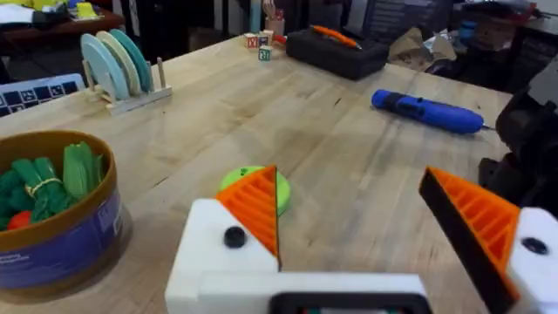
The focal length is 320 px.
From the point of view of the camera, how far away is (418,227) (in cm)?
39.7

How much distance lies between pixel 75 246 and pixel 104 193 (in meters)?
0.05

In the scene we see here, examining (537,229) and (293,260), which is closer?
(537,229)

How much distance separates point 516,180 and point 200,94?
53.8 cm

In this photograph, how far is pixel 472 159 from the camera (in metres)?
0.54

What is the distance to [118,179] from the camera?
0.42 meters

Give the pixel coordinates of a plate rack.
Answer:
[134,105]

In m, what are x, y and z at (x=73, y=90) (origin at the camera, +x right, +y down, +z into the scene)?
(-0.888, -0.306, 1.388)

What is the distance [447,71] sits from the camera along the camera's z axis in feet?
4.90

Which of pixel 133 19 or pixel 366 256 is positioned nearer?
pixel 366 256

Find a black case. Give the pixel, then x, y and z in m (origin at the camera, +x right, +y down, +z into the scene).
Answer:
[336,48], at (0.149, -0.280, 0.795)

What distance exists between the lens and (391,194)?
0.44 metres

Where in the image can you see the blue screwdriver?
[427, 112]

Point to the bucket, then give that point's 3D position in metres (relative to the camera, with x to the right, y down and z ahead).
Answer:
[52, 222], at (-0.164, 0.046, 0.233)

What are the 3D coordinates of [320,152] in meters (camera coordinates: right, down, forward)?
(0.071, -0.013, 0.515)

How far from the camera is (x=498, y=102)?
0.76 metres

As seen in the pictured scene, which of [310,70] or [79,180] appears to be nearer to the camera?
[79,180]

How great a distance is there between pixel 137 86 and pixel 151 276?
1.198ft

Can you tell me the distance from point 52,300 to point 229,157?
0.878ft

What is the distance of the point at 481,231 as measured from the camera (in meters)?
0.12

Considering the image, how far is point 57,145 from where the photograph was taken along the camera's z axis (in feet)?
1.06
